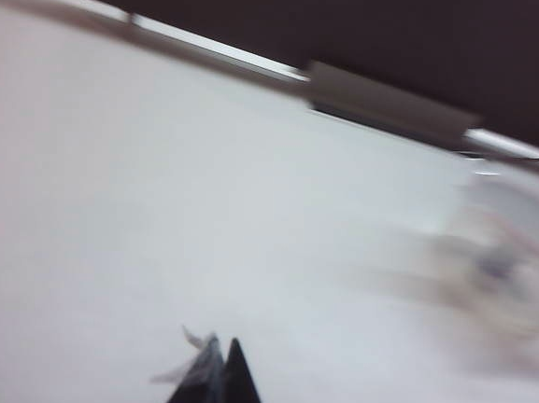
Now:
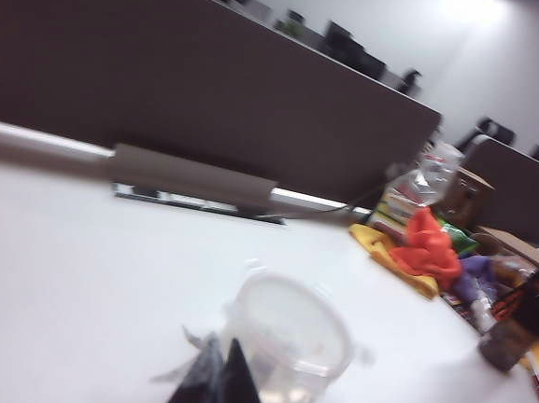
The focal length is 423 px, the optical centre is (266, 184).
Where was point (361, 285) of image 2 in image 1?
out of view
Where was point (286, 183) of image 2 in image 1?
[488, 122]
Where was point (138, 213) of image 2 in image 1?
[332, 126]
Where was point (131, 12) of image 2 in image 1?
out of view
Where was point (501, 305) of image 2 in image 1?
out of view
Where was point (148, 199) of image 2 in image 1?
[339, 117]
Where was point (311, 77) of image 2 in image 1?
out of view
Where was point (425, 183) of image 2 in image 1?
out of view
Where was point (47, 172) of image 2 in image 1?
[248, 82]
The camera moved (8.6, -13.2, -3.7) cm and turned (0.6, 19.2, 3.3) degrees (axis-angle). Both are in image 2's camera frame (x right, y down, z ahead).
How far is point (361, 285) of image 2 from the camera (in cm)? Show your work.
Same point in image 1: out of view, so can't triangulate
Estimated depth ≈ 85.4 cm
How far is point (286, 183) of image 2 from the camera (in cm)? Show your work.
Same point in image 1: (488, 122)
Lens distortion: small
With the camera's turn undone = (488, 122) rotated by (-0.6, -19.2, -3.3) degrees = (326, 125)
Shift in y = 125 - 183 = -58 px
Pixels from centre = 125 - 184 = -59 px
Depth = (focal length · move down - pixels from centre · move ahead) / shift = (423 · (-13.2) - (-59) · (-3.7)) / (-58) = (-5583.6 - 218.3) / (-58) = -5801.9 / (-58) = 100.0 cm
